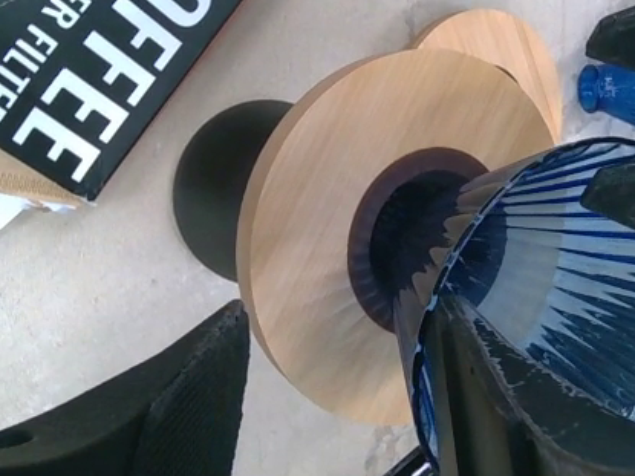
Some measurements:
between the spot at pixel (x=311, y=455) and the spot at pixel (x=338, y=201) which is further from camera
(A) the spot at pixel (x=311, y=455) (B) the spot at pixel (x=338, y=201)
A

between the spot at pixel (x=161, y=32) and the spot at pixel (x=257, y=436) which is further from camera
(A) the spot at pixel (x=257, y=436) (B) the spot at pixel (x=161, y=32)
A

between the spot at pixel (x=441, y=311) and the spot at pixel (x=140, y=387) which is further from camera
(A) the spot at pixel (x=140, y=387) (B) the spot at pixel (x=441, y=311)
B

At what distance from the camera does the spot at pixel (x=280, y=291) appear?
(A) 0.058 metres (B) 0.126 metres (C) 0.186 metres (D) 0.086 metres
C

If you stretched a string from the spot at pixel (x=311, y=455) straight to the spot at pixel (x=338, y=201), how long would it be?
(A) 0.148 metres (B) 0.231 metres (C) 0.361 metres
B

